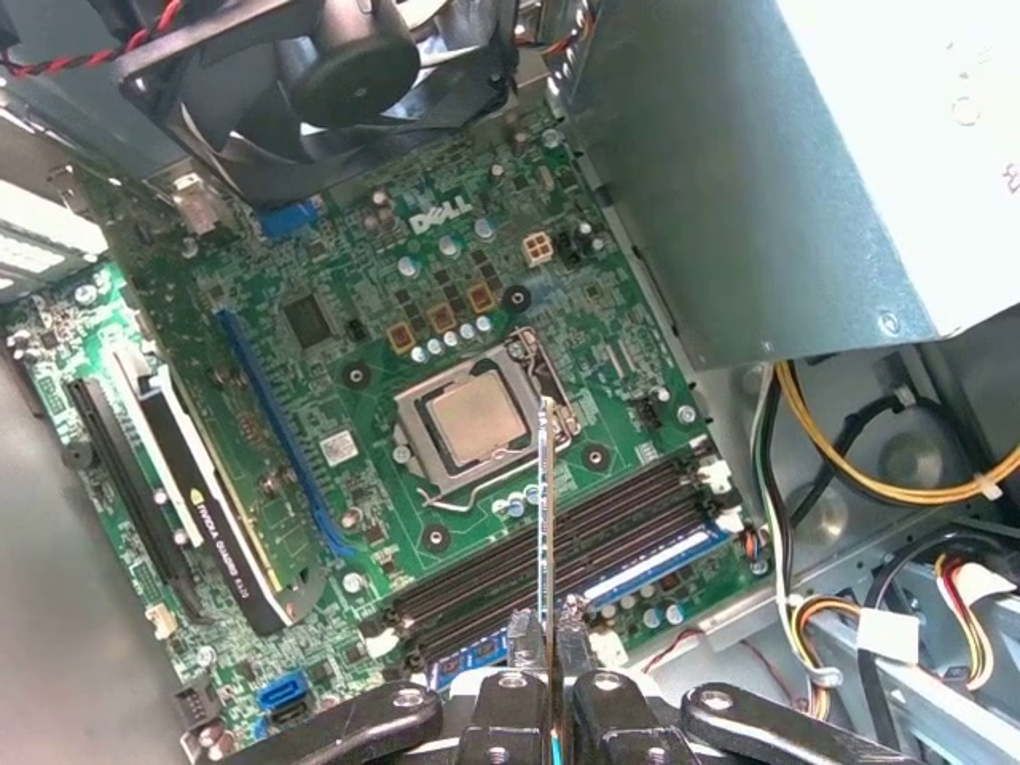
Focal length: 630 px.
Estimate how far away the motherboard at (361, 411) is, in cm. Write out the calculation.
Real size: about 24.5 cm
Edges: (102, 525), (641, 289)
Size in the image = sqrt((641 - 102)^2 + (525 - 289)^2) = 588 px
Distance = focal length * real size / size in the image = 630 * 24.5 / 588 = 26.2 cm
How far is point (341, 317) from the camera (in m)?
0.264
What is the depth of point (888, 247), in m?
0.134
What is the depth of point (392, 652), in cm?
24.8
